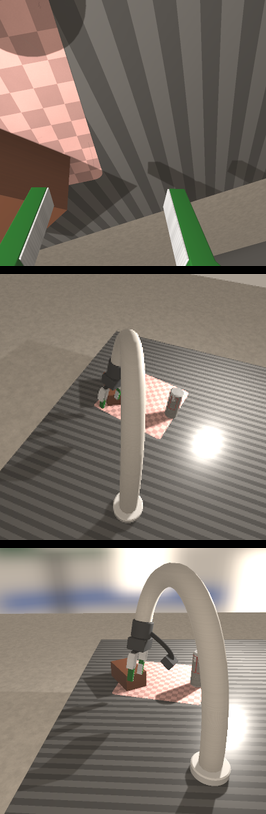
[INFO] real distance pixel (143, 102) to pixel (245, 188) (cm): 233.7
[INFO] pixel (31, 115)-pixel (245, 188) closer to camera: pixel (31, 115)
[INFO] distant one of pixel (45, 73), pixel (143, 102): pixel (143, 102)
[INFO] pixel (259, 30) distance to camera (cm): 15.8
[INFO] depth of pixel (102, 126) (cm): 18.5
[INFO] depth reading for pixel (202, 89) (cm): 18.3
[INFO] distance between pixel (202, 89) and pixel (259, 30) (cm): 6.1
